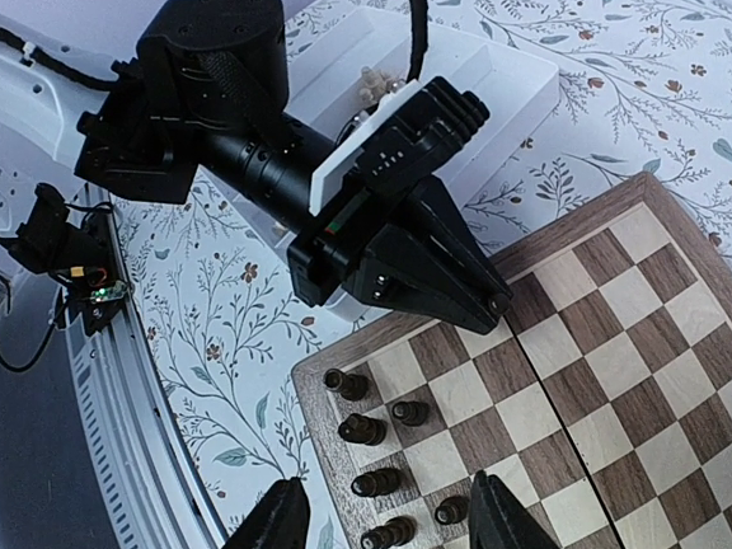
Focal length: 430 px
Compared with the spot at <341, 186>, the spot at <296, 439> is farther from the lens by 92 millimeters.
